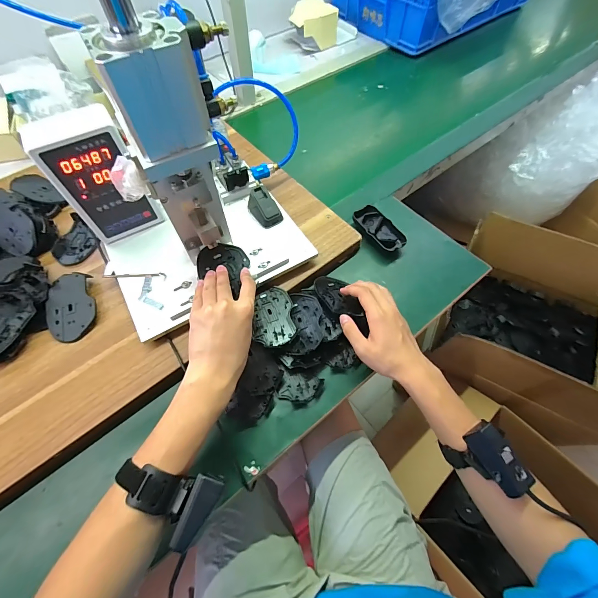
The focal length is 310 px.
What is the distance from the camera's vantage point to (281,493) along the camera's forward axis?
3.484 feet

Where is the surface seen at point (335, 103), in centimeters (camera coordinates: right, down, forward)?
(9.7, -51.3, 81.3)

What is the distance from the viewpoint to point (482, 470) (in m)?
0.34

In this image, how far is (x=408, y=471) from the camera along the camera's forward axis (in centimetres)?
72.3

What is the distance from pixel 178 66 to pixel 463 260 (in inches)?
21.16

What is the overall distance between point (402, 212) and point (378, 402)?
0.75 metres

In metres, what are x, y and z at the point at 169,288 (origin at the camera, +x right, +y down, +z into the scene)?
(-0.201, -0.017, 0.482)

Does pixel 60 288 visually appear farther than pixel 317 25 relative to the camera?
No

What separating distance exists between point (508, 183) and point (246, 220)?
0.91 meters

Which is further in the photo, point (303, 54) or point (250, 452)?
point (303, 54)

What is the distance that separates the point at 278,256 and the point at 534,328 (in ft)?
2.69

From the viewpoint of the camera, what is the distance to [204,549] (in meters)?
0.49

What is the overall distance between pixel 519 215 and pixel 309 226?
93.2 cm

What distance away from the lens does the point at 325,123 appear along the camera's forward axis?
794mm

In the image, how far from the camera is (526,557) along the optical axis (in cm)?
33.8

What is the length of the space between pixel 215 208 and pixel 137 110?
18.1 cm

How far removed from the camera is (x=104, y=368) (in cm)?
44.8

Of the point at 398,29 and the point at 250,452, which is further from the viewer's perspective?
the point at 398,29

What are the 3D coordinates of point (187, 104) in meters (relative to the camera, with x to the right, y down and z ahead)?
(-0.092, -0.161, 0.256)

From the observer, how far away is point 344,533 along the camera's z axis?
49.8 centimetres

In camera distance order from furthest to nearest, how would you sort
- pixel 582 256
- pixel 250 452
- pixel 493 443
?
pixel 582 256 > pixel 250 452 > pixel 493 443

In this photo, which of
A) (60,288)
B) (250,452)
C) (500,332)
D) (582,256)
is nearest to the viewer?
(250,452)

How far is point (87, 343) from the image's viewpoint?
0.47 m
